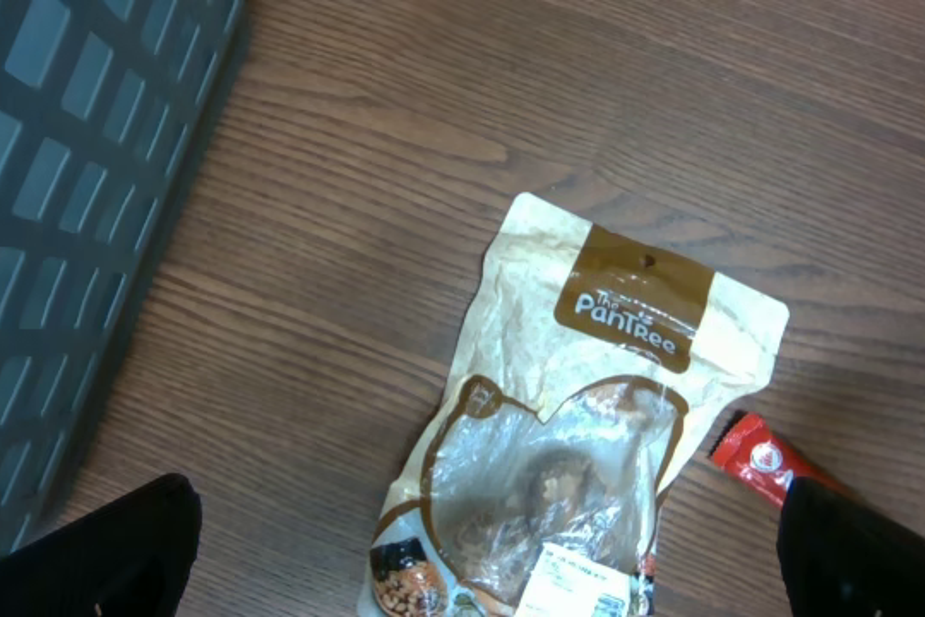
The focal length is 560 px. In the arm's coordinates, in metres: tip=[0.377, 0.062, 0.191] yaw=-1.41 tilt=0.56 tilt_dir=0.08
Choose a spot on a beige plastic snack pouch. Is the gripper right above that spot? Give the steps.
Beige plastic snack pouch: pixel (615, 340)
Where the gripper would land: (460, 415)
Gap right in the picture ≈ 0.074 m
Gap up in the picture ≈ 0.039 m
Picture right, in the arm's axes = (cos(yaw), sin(yaw)) = (cos(-1.41), sin(-1.41)) = (0.160, -0.987)
Picture up, in the arm's axes = (-sin(yaw), cos(yaw)) = (0.987, 0.160)
Move = gap right · picture right + gap up · picture up = 0.074 · (0.160, -0.987) + 0.039 · (0.987, 0.160) = (0.050, -0.067) m
Goal = tip + move = (0.377, 0.062) + (0.050, -0.067) = (0.427, -0.005) m
Length of the move = √(0.050² + (-0.067)²) = 0.084 m
Lined up (within 0.02 m)? 0.084 ≥ 0.02, so no
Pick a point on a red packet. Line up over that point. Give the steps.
Red packet: pixel (752, 455)
Where the gripper would land: (460, 415)
Gap right in the picture ≈ 0.153 m
Gap up in the picture ≈ -0.020 m
Picture right, in the arm's axes = (cos(yaw), sin(yaw)) = (cos(-1.41), sin(-1.41)) = (0.160, -0.987)
Picture up, in the arm's axes = (-sin(yaw), cos(yaw)) = (0.987, 0.160)
Move = gap right · picture right + gap up · picture up = 0.153 · (0.160, -0.987) + (-0.020) · (0.987, 0.160) = (0.005, -0.154) m
Goal = tip + move = (0.377, 0.062) + (0.005, -0.154) = (0.382, -0.092) m
Length of the move = √(0.005² + (-0.154)²) = 0.154 m
Lined up to begin with (within 0.02 m)? 0.154 ≥ 0.02, so no
